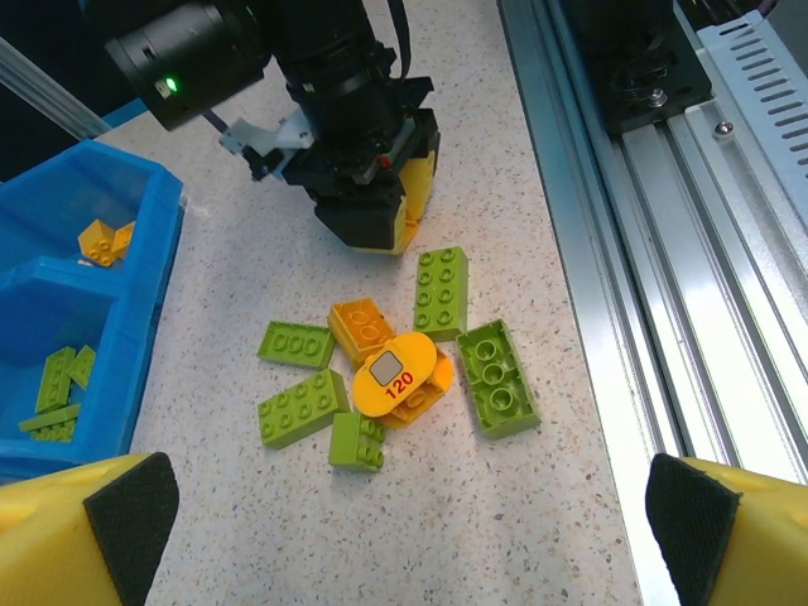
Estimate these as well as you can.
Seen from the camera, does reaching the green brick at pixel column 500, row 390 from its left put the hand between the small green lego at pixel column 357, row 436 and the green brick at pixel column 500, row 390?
Yes.
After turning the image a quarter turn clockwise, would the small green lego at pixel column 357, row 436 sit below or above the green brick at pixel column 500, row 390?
Above.
